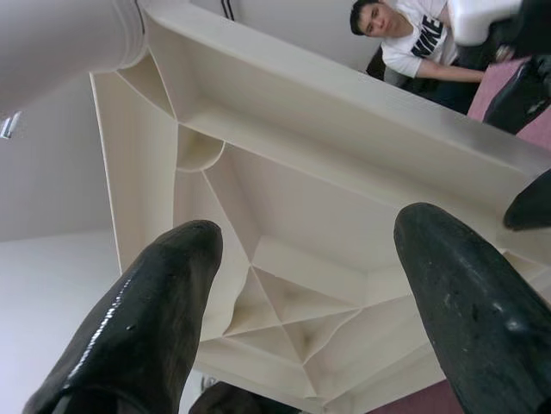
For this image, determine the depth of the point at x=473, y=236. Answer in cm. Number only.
7.4

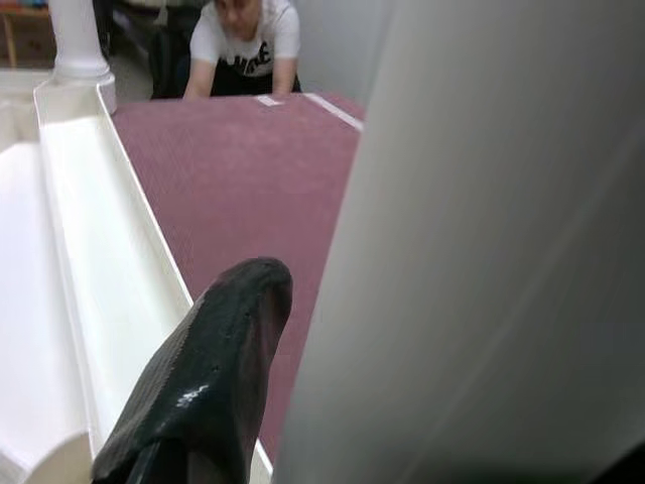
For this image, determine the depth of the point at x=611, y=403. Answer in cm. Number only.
5.5

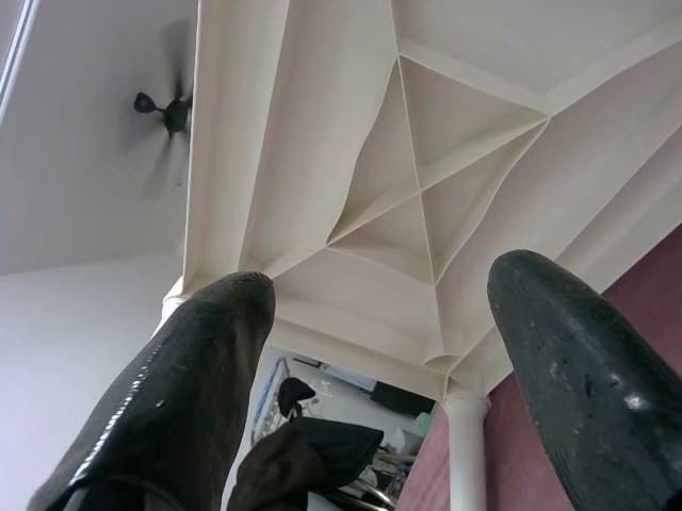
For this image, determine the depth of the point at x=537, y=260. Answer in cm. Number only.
8.9

